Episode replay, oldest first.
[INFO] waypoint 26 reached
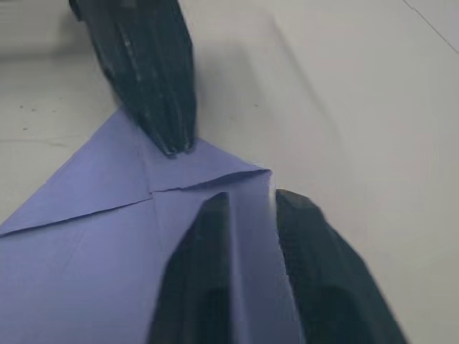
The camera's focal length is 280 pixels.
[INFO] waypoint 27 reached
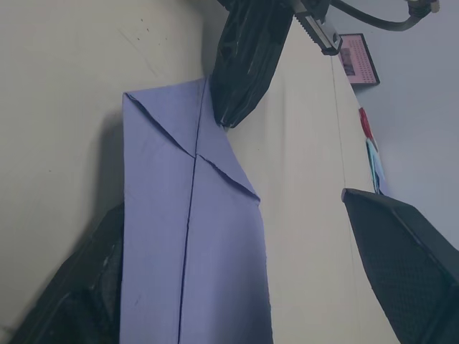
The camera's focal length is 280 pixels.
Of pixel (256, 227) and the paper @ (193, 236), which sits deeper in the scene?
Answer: That would be pixel (256, 227).
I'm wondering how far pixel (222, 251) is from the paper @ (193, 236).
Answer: That's roughly 1.6cm.
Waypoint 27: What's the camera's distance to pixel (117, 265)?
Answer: About 6.6cm.
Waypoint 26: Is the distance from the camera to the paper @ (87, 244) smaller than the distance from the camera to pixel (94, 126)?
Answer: yes
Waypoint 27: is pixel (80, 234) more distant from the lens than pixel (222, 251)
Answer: no
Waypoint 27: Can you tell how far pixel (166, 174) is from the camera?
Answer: Looks like 9.8cm.
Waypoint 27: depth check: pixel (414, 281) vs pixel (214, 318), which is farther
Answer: Pixel (214, 318), by depth.
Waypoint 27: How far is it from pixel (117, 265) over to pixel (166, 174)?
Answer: Estimated: 3.8cm.
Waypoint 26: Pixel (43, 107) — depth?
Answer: Roughly 12.2cm from the viewpoint.
